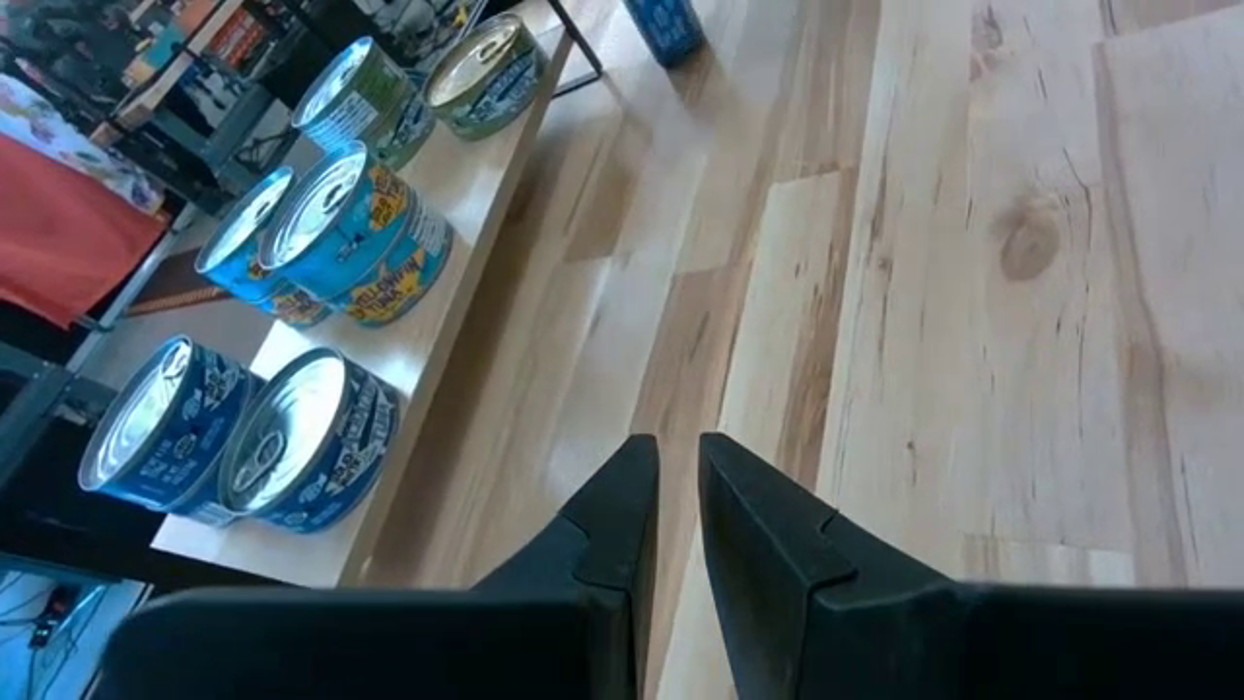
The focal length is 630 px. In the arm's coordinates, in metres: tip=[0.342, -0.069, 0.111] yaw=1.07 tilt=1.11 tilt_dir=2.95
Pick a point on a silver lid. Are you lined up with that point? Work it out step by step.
Silver lid: pixel (292, 419)
Going straight down, the gripper lands at: (867, 633)
Error right in the picture ≈ -0.222 m
Error up in the picture ≈ 0.108 m
Picture right, in the arm's axes = (cos(yaw), sin(yaw)) = (cos(1.07), sin(1.07)) = (0.480, 0.877)
Picture up, in the arm's axes = (-sin(yaw), cos(yaw)) = (-0.877, 0.480)
Move = error right * picture right + error up * picture up = -0.222 * (0.480, 0.877) + 0.108 * (-0.877, 0.480) = (-0.201, -0.143) m
New position = tip + move = (0.342, -0.069) + (-0.201, -0.143) = (0.141, -0.212) m
Distance to move = sqrt((-0.201)^2 + (-0.143)^2) = 0.247 m
Lined up (within 0.02 m)? 0.247 >= 0.02, so no
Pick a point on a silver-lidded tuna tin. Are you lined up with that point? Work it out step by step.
Silver-lidded tuna tin: pixel (304, 455)
Going straight down, the gripper lands at: (867, 633)
Error right in the picture ≈ -0.198 m
Error up in the picture ≈ 0.080 m
Picture right, in the arm's axes = (cos(yaw), sin(yaw)) = (cos(1.07), sin(1.07)) = (0.480, 0.877)
Picture up, in the arm's axes = (-sin(yaw), cos(yaw)) = (-0.877, 0.480)
Move = error right * picture right + error up * picture up = -0.198 * (0.480, 0.877) + 0.080 * (-0.877, 0.480) = (-0.165, -0.135) m
New position = tip + move = (0.342, -0.069) + (-0.165, -0.135) = (0.177, -0.204) m
Distance to move = sqrt((-0.165)^2 + (-0.135)^2) = 0.213 m
Lined up (within 0.02 m)? 0.213 >= 0.02, so no
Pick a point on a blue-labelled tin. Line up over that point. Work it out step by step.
Blue-labelled tin: pixel (667, 37)
Going straight down, the gripper lands at: (867, 633)
Error right in the picture ≈ -0.034 m
Error up in the picture ≈ 0.368 m
Picture right, in the arm's axes = (cos(yaw), sin(yaw)) = (cos(1.07), sin(1.07)) = (0.480, 0.877)
Picture up, in the arm's axes = (-sin(yaw), cos(yaw)) = (-0.877, 0.480)
Move = error right * picture right + error up * picture up = -0.034 * (0.480, 0.877) + 0.368 * (-0.877, 0.480) = (-0.339, 0.147) m
New position = tip + move = (0.342, -0.069) + (-0.339, 0.147) = (0.003, 0.078) m
Distance to move = sqrt((-0.339)^2 + 0.147^2) = 0.369 m
Lined up to begin with (within 0.02 m)? 0.369 >= 0.02, so no
